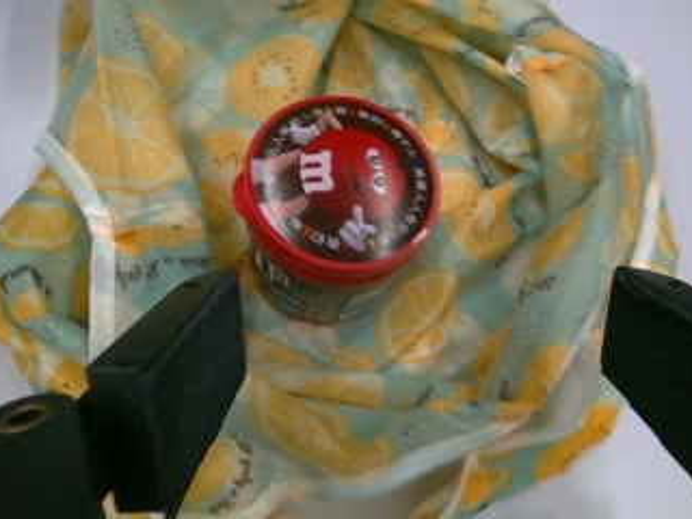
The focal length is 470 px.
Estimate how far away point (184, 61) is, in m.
0.208
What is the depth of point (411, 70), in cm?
24.5
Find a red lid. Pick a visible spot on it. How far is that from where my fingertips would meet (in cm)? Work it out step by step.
Where the fingertips would meet: pixel (419, 286), depth ≈ 11.2 cm
Red lid: pixel (336, 193), depth ≈ 14.6 cm
Ahead = object depth - fingertip depth = 14.6 - 11.2 = 3.4 cm
Right of the fingertips ≈ -2.3 cm
Down from the fingertips ≈ -2.7 cm
Straight-line distance = sqrt(ahead^2 + right^2 + down^2) = sqrt(3.4^2 + (-2.3)^2 + (-2.7)^2) = 4.9 cm
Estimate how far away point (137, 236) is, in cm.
15.2
